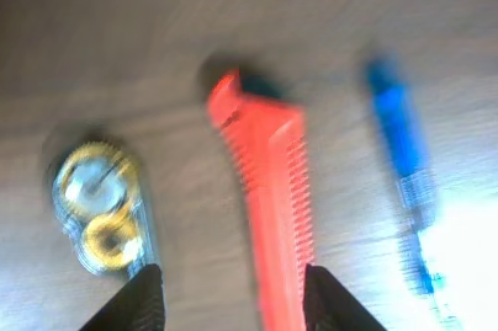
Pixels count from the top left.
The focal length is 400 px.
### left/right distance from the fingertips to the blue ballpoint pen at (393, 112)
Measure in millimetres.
right by 74 millimeters

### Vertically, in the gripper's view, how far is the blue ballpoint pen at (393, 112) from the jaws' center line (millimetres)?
up by 4 millimeters

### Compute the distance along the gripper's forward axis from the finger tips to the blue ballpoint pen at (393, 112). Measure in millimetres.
roughly 105 millimeters

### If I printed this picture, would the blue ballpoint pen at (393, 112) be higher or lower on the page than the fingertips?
higher

